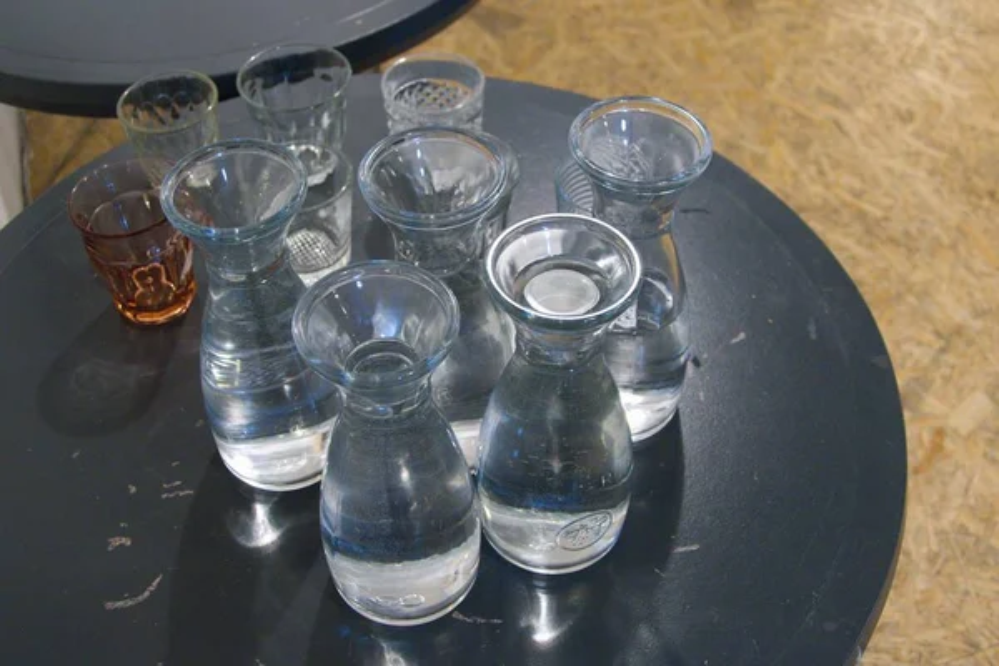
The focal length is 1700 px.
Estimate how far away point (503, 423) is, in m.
0.916
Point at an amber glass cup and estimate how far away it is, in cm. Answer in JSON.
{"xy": [134, 243], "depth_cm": 112.6}
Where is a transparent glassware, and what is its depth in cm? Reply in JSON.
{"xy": [390, 442], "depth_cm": 88.1}
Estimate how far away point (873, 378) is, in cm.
109.4
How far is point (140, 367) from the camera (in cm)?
111.6
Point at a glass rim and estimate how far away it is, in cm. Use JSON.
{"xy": [368, 273], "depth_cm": 89.1}
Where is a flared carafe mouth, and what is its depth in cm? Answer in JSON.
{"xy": [377, 325], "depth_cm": 89.4}
